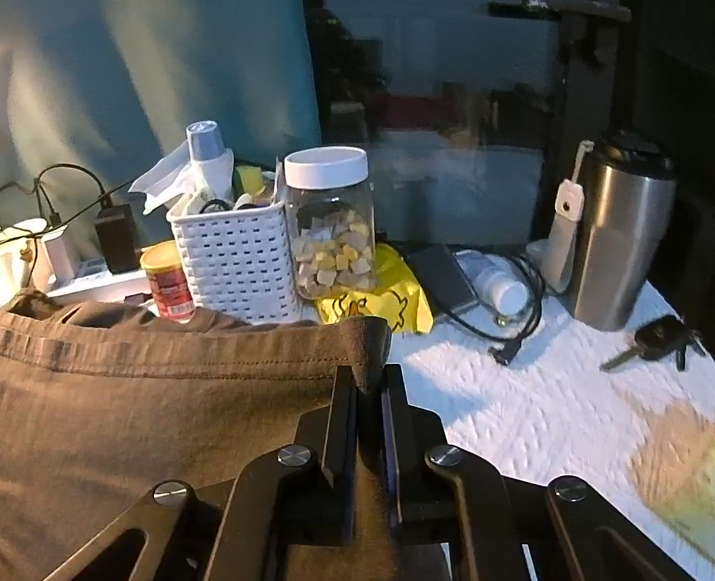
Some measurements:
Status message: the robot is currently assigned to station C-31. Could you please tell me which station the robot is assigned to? The robot is assigned to station C-31.
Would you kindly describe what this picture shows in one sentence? A black two-fingered gripper is at the edge of a piece of brown fabric, with a white basket, a clear jar, a metal tumbler, cables and keys on a white-covered table behind it.
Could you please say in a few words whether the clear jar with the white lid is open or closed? Closed, with its lid on
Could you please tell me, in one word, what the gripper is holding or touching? Fabric
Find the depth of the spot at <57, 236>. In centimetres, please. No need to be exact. roughly 36 centimeters
